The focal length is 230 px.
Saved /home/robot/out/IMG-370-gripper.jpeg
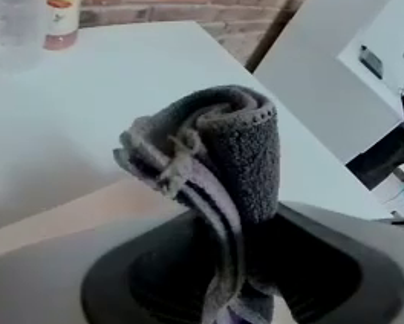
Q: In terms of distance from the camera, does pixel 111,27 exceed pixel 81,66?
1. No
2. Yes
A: 2
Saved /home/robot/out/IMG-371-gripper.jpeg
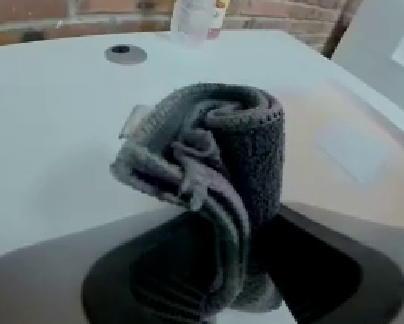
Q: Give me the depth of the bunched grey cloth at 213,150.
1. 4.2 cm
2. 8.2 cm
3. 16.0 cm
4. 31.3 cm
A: 2
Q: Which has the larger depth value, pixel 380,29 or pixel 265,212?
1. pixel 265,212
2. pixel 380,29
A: 2
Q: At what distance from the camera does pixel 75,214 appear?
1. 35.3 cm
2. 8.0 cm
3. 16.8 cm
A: 3
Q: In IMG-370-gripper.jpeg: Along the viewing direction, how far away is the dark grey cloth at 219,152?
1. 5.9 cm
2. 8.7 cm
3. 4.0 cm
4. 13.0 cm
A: 2
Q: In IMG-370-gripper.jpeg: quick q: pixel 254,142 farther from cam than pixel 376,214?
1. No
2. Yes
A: 1
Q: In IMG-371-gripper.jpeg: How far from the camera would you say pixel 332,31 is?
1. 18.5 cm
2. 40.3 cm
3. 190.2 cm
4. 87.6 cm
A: 4
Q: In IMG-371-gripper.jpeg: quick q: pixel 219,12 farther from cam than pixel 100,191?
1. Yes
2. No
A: 1
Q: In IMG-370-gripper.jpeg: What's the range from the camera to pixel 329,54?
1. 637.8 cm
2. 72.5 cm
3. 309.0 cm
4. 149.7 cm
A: 2
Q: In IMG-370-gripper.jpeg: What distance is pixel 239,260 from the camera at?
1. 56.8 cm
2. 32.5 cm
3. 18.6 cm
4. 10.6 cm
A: 4
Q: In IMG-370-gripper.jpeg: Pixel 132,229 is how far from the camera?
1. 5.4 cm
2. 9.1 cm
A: 2
